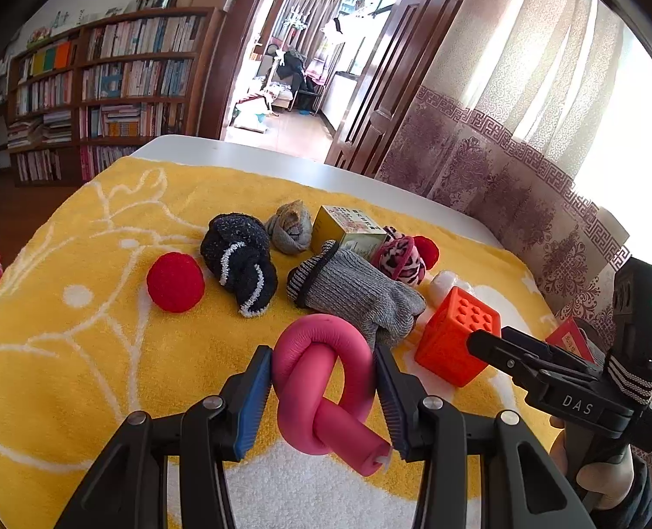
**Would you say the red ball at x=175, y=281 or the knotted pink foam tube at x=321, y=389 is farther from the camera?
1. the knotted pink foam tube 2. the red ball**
2

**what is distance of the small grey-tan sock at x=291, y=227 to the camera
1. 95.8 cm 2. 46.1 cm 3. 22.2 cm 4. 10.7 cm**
3

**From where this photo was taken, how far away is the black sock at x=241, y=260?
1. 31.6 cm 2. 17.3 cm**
2

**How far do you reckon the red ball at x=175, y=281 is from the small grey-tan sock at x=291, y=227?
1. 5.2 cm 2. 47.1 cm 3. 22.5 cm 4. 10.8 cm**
4

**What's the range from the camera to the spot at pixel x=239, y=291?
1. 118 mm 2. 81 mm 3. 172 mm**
3

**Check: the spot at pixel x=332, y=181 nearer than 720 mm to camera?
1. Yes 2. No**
1

